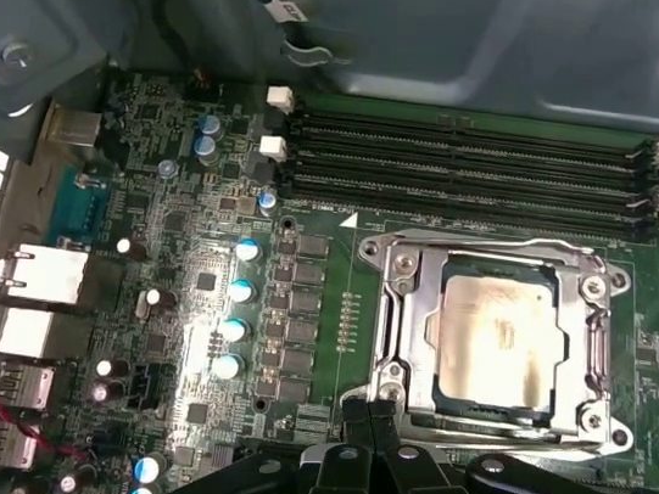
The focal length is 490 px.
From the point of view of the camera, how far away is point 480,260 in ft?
0.580

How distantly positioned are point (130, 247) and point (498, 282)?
13.1cm

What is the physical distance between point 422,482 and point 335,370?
7.2 cm

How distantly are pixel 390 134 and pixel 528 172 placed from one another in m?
0.056

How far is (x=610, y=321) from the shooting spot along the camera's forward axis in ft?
0.579

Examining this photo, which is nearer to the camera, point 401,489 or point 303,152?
point 401,489

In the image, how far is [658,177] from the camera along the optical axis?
0.174 meters

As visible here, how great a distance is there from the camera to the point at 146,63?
0.191 m

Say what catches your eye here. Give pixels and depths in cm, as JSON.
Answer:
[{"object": "thin lever rod", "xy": [485, 245], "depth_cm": 17.9}, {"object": "cpu cover", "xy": [405, 304], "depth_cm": 17.3}]

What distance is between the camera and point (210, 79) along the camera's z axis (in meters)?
0.194

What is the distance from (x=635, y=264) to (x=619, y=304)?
0.057ft

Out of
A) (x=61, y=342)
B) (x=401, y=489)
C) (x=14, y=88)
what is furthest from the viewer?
(x=61, y=342)

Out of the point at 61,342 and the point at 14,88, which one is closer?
the point at 14,88

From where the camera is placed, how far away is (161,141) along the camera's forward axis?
0.190m

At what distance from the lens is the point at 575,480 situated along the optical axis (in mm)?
165

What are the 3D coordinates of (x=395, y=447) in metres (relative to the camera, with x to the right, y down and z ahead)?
(0.017, 0.050, 0.122)

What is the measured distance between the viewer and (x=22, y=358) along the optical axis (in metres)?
0.152

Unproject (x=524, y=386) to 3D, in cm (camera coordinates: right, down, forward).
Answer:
(6.6, 4.8, 16.4)
